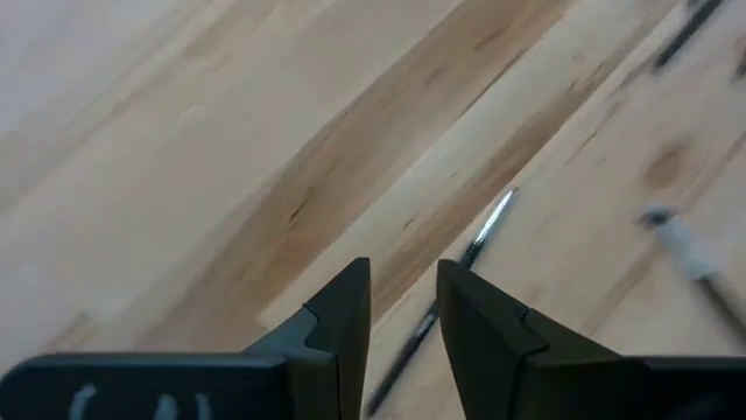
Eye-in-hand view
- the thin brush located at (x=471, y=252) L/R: right
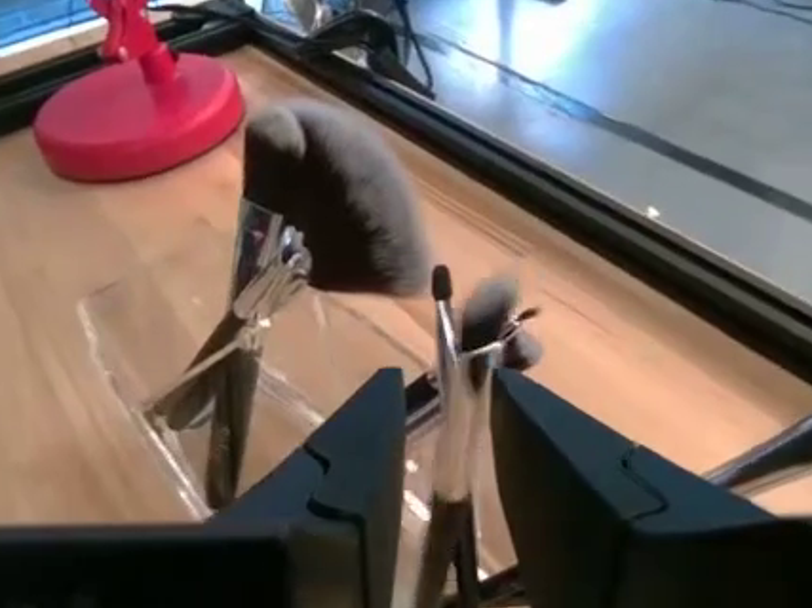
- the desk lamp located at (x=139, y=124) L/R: left
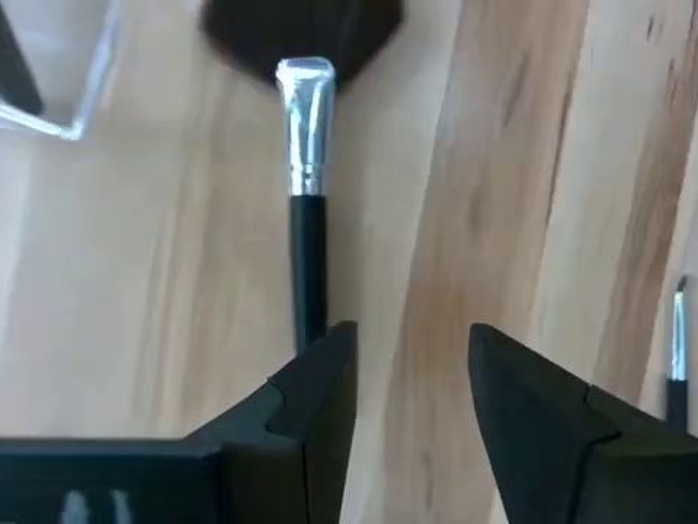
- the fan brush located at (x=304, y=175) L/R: left
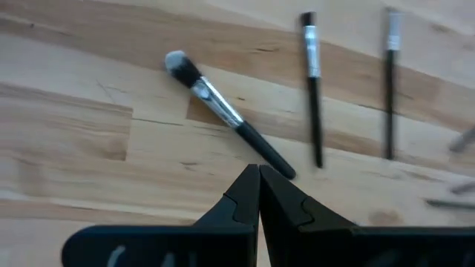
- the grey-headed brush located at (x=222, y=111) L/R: left
